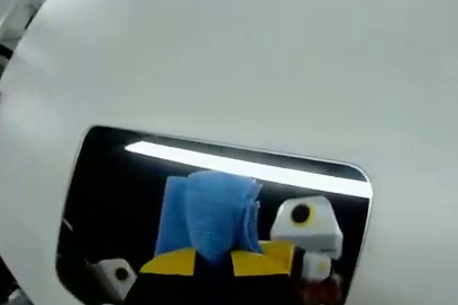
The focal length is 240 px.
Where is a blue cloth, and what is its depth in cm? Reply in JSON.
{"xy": [209, 211], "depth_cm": 10.6}
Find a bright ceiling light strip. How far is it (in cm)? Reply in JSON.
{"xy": [321, 183], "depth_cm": 11.7}
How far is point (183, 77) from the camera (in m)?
0.183
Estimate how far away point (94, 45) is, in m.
0.261
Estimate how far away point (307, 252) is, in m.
0.107
